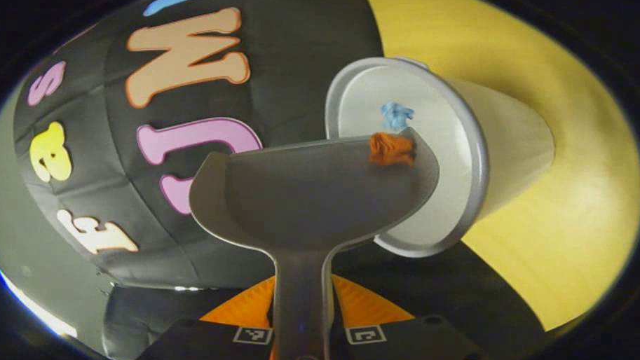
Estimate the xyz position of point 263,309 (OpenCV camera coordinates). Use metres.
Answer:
(-0.025, 0.066, 0.082)

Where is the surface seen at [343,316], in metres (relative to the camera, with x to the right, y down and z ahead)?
(0.011, 0.066, 0.077)

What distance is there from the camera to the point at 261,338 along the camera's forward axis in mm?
57

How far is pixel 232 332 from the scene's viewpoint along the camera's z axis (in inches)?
2.29

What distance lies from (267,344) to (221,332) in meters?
0.02

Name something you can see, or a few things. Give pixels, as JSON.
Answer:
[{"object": "grey dustpan", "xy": [309, 193]}, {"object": "blue wad", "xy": [396, 114]}, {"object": "orange paper wad", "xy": [391, 148]}, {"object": "white garbage bin", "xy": [456, 151]}]

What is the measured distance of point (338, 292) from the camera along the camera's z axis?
0.10 m

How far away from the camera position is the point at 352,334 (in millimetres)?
61

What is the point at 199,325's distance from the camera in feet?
0.19

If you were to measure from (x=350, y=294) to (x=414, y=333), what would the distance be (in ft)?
0.15

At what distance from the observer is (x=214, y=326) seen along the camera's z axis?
0.06 m

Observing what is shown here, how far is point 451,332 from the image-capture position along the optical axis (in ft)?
0.17

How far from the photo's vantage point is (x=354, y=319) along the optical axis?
75mm
